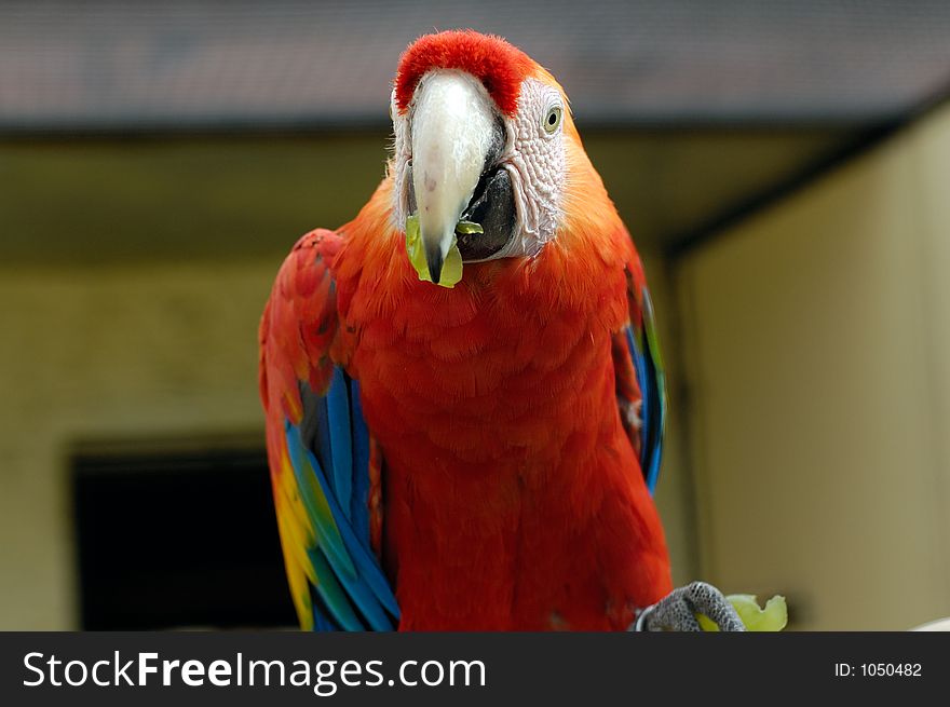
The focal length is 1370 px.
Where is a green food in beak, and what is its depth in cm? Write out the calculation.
Location: (450, 259)
Opposite edges: (406, 240), (461, 262)
Size in the image = sqrt((461 - 406)**2 + (262 - 240)**2) = 59 px
Actual size ~ 2.3 cm
Depth = focal length * actual size / size in the image = 1370 * 2.3 / 59 = 53.4 cm
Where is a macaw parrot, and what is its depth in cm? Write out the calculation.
Location: (471, 376)
Opposite edges: (458, 35), (484, 626)
Size in the image = sqrt((484 - 458)**2 + (626 - 35)**2) = 592 px
Actual size ~ 27.4 cm
Depth = focal length * actual size / size in the image = 1370 * 27.4 / 592 = 63.4 cm
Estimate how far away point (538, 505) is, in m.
0.651
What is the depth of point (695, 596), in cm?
66.9
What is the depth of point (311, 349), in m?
0.665
